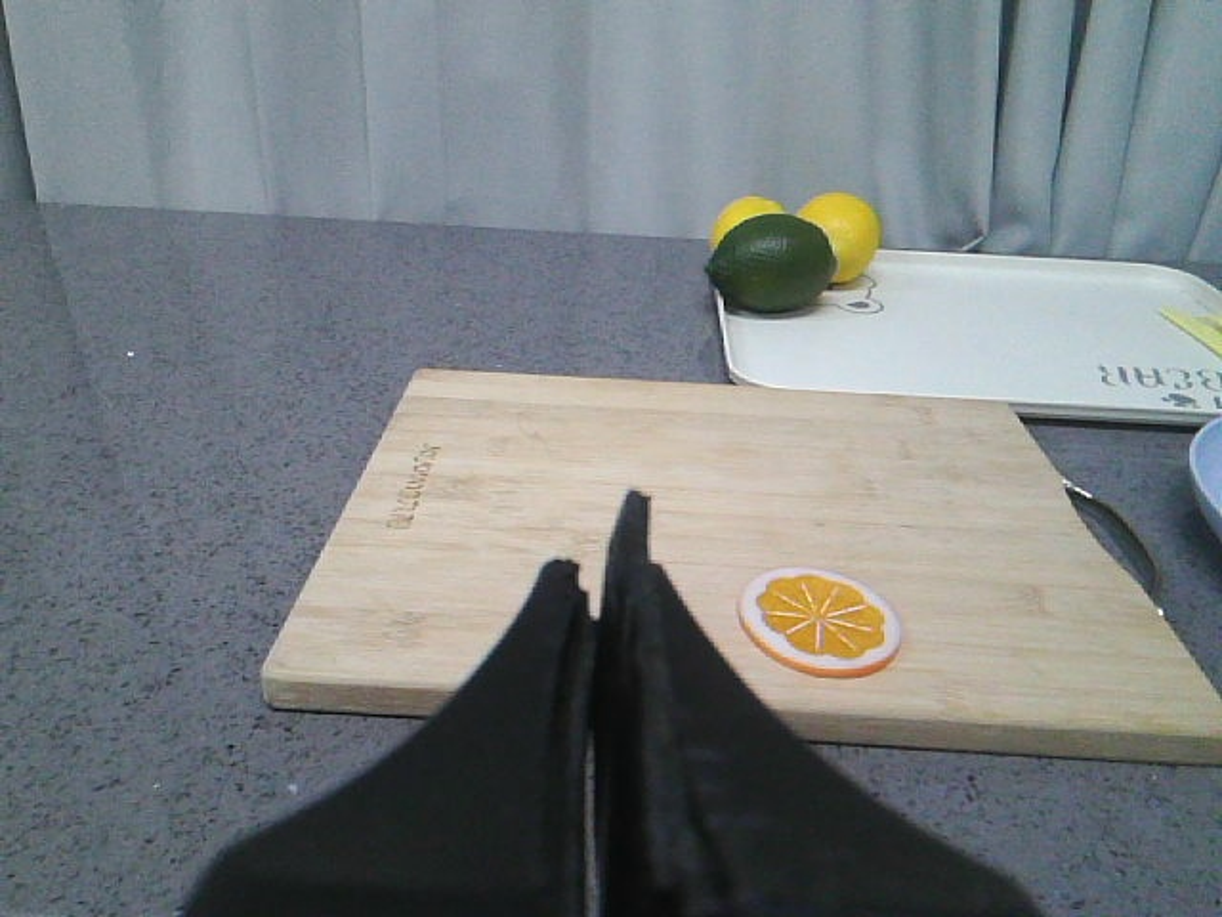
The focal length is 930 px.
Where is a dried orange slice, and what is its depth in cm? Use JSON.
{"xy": [821, 621], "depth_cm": 34.4}
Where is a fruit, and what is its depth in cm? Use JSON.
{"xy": [850, 224], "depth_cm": 68.2}
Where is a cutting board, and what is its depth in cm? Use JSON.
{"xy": [1037, 650], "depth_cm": 34.3}
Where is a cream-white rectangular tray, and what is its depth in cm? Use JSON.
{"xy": [1045, 335], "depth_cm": 64.4}
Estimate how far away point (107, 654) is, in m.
0.343
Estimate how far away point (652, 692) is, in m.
0.087
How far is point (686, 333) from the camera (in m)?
0.630
